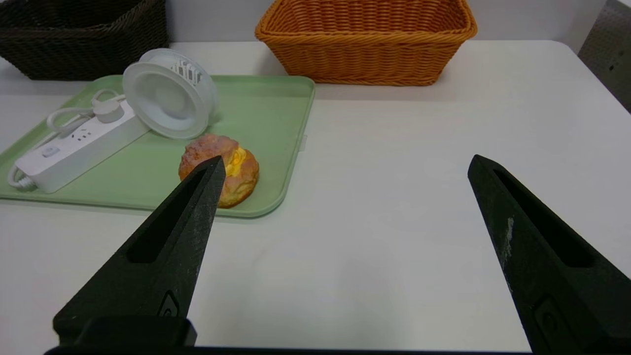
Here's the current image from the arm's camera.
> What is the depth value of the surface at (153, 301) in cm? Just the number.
7
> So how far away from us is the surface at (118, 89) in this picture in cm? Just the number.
52
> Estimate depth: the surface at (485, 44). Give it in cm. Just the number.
55
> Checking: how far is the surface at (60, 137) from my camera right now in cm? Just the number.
39
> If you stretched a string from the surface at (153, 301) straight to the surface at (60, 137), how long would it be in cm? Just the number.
43
